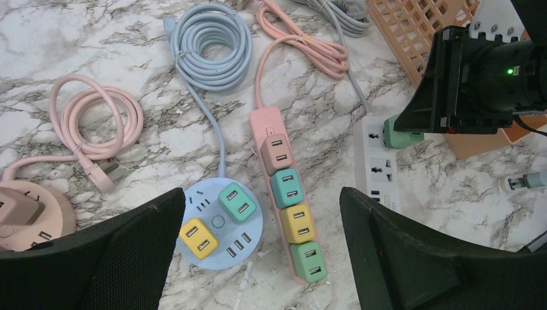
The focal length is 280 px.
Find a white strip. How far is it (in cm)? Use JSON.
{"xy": [376, 165], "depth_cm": 38.7}
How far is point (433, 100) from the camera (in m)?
0.275
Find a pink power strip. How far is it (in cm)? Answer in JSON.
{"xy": [266, 119], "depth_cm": 37.9}
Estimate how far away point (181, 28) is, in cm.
37.5
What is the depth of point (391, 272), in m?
0.088
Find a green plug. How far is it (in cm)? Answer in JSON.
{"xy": [401, 134], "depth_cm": 35.1}
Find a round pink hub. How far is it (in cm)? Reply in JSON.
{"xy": [59, 210], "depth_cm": 30.6}
